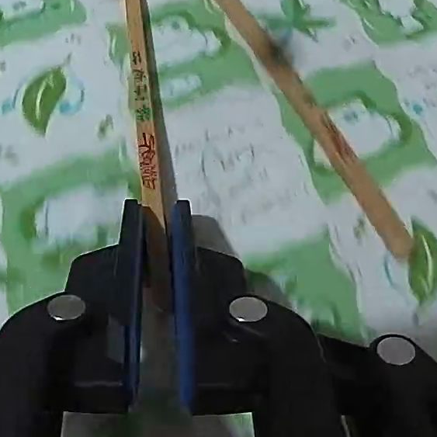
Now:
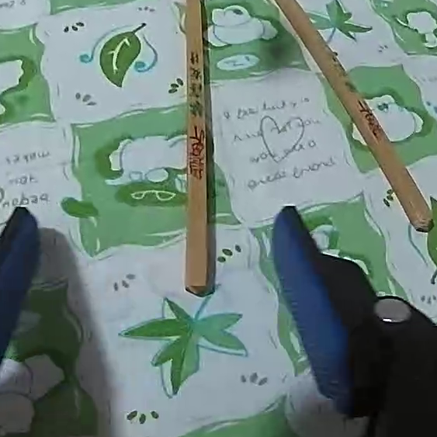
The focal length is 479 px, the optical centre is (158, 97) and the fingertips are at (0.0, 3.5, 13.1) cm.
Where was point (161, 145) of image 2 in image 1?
[89, 197]
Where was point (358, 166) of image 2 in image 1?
[322, 196]
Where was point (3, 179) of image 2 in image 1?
out of view
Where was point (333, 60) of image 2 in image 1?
[288, 68]
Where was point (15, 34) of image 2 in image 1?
out of view
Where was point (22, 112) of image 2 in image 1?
out of view
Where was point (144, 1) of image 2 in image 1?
[71, 28]
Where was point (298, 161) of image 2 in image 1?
[247, 201]
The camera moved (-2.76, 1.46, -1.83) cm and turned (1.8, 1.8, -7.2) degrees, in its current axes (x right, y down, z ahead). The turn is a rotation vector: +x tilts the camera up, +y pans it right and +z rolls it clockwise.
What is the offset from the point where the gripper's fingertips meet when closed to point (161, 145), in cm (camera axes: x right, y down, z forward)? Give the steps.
In image 1: (89, 197)
Lens distortion: small
Corrected for the turn = (89, 197) rotated by (-1.8, -1.8, 7.2) degrees = (60, 203)
Shift in x = 60 - 161 = -101 px
Pixels from centre = 60 - 158 = -98 px
Depth = (focal length * move right - pixels from centre * move ahead) / shift = (479 * (-2.76) - (-98) * (-1.83)) / (-101) = (-1322.04 - 179.34) / (-101) = -1501.38 / (-101) = 14.9 cm
Right of the camera = (x - centre x) * depth / focal length = (161 - 158) * 14.9 / 479 = 0.1 cm
Down from the camera = (y - centre y) * depth / focal length = (145 - 97) * 14.9 / 479 = 1.5 cm
From the fingertips = (right, down, depth) - fingertips = (0.1, 1.5, 14.9) - (0.0, 3.5, 13.1) = (0.1, -2.0, 1.8) cm
Would the fingertips close on that exact spot? no
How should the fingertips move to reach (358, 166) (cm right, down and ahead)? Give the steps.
In image 1: (322, 196)
Lens distortion: too large to triangulate
Depth: about 14.8 cm
Right of the camera: about 6.7 cm
Down from the camera: about 2.3 cm
From the fingertips = (right, down, depth) - fingertips = (6.7, 2.3, 14.8) - (0.0, 3.5, 13.1) = (6.7, -1.2, 1.7) cm
Would the fingertips close on that exact spot? no
